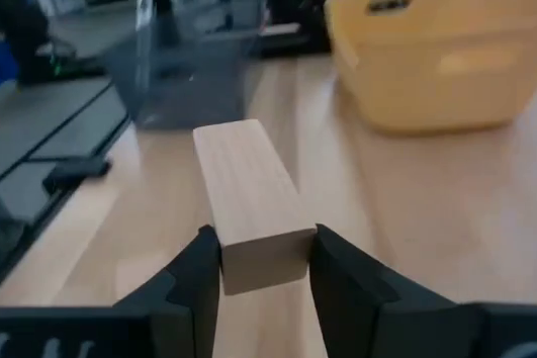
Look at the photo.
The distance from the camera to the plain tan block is 0.097 m.
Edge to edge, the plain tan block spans 0.028 m.
